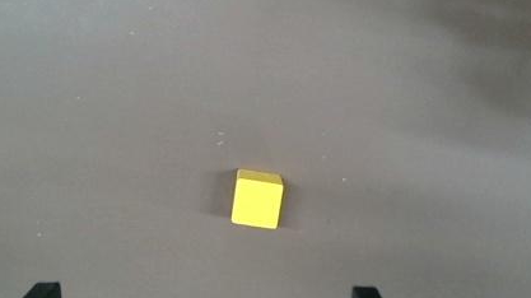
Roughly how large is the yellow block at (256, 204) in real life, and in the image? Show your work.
Real size ≈ 5.9 cm
Endpoints: (253, 226), (261, 172)
Size in the image = √((261 - 253)² + (226 - 172)²) = 55 px
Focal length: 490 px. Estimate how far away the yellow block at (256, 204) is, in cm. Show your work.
Depth = focal length · real size / size in the image = 490 · 5.9 / 55 = 52.6 cm
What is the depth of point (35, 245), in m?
0.578
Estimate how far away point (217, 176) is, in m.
0.567
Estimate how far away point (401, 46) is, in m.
0.548
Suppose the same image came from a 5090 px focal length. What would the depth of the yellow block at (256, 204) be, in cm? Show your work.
Depth = focal length · real size / size in the image = 5090 · 5.9 / 55 = 546.0 cm
